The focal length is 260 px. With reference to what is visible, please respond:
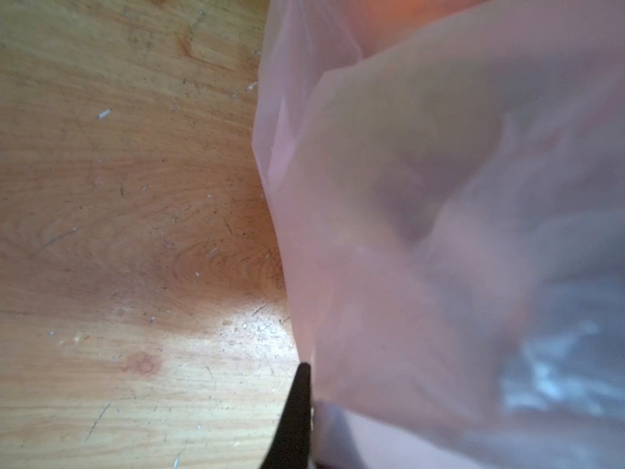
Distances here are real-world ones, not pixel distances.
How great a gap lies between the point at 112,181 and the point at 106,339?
0.069 m

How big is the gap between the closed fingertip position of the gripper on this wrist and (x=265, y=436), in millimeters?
90

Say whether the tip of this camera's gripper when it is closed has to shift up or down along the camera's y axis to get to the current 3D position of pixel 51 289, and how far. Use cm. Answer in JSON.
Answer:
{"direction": "up", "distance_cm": 2.5}

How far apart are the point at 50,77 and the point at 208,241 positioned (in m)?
0.088

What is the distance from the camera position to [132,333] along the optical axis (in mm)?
128

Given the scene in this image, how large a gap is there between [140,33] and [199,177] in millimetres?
61

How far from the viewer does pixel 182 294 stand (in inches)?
5.19

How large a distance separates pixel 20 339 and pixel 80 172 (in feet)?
0.238

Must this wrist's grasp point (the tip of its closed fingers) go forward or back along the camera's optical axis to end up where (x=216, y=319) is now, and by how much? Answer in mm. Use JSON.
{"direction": "forward", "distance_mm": 43}

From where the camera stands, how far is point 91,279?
120 mm

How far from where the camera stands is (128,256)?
12.3cm

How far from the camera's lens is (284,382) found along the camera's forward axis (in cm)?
15.5

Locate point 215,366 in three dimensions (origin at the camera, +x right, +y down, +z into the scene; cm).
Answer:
(-5.1, 6.5, 14.2)

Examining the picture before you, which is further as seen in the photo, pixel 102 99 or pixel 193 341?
pixel 193 341

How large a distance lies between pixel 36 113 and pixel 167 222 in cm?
6.3

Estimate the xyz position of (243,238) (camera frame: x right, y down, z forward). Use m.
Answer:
(-0.036, 0.002, 0.137)

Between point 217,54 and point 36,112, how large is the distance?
0.254 feet

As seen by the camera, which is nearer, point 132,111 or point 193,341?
point 132,111

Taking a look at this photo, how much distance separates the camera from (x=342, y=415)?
2.81 inches

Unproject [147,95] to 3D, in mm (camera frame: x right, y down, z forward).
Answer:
(-74, -58, 116)

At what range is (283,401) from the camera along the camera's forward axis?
0.513ft

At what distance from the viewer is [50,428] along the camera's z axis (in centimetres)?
12.3

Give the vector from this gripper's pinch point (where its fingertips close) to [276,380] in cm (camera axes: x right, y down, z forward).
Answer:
(-1.9, 3.0, 5.8)

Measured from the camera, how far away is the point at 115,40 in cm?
11.0
